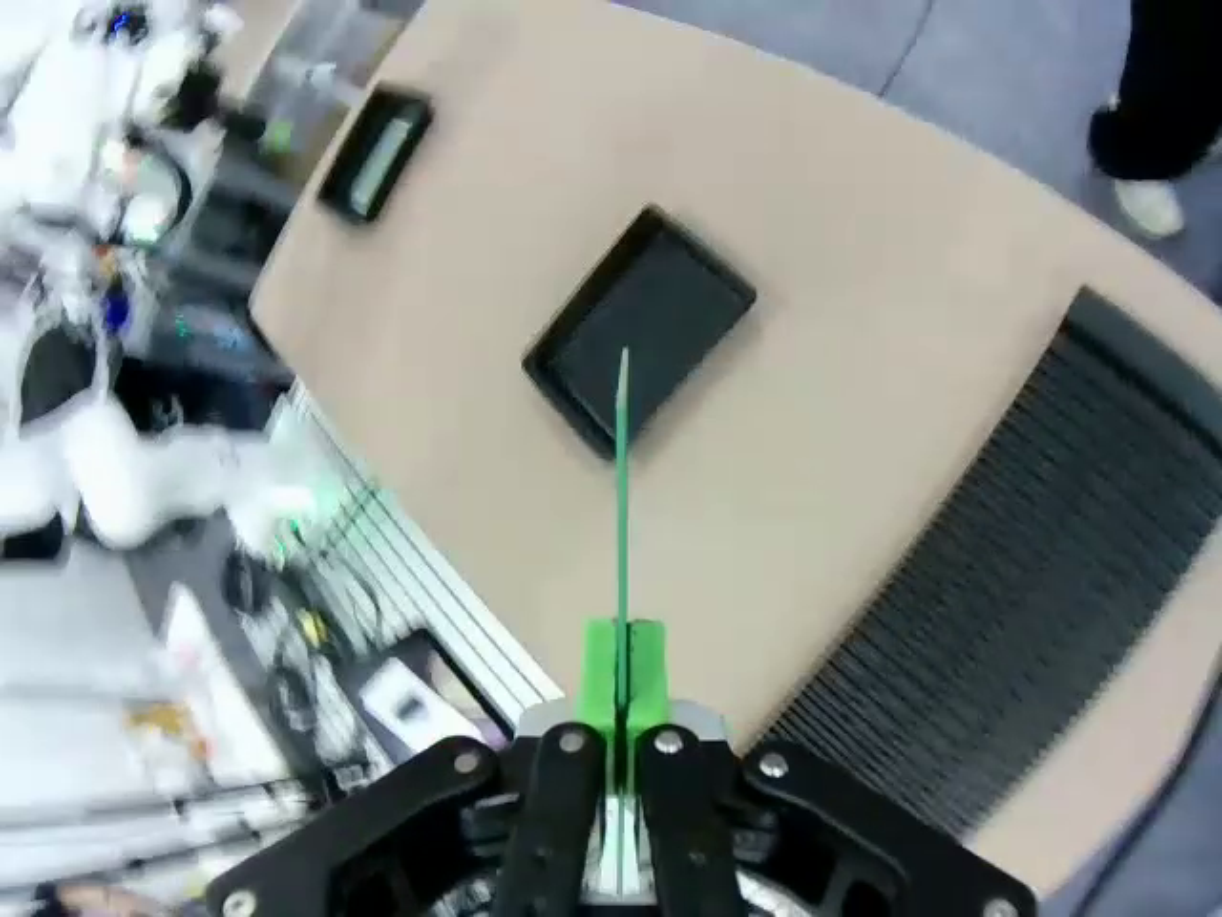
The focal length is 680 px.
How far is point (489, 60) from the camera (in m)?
0.724
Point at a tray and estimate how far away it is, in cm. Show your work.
Position in the image: (659, 297)
Opposite edges: (562, 412), (705, 248)
Span in the image = √((705 - 562)² + (412 - 248)²) = 218 px
Actual span ≈ 19.0 cm
Distance from the camera = focal length · actual span / span in the image = 680 · 19.0 / 218 = 59.3 cm
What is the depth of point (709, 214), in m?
0.571
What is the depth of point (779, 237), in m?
0.538
